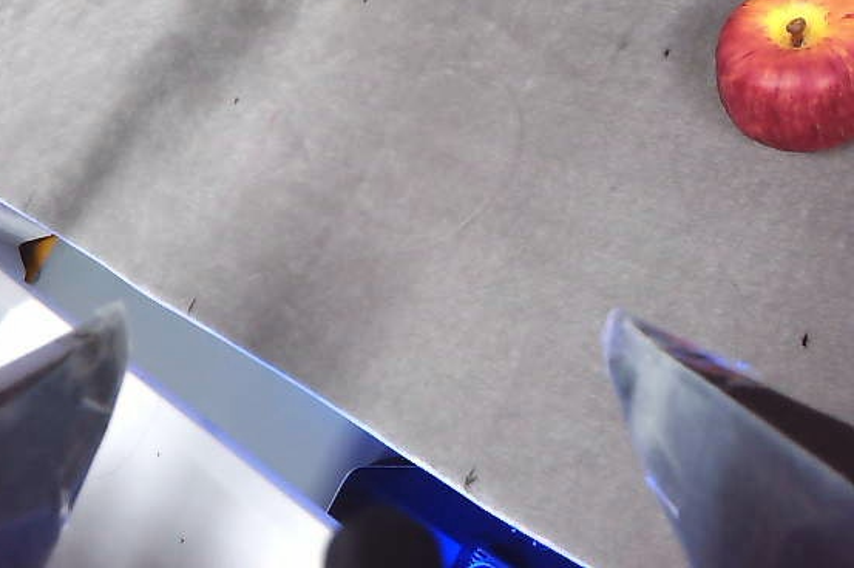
You point straight at the apple at pixel column 786, row 42 after moving 17.6 cm to the right and 2.6 cm up.
From where the picture was taken, the apple at pixel column 786, row 42 is about 29.6 cm away.
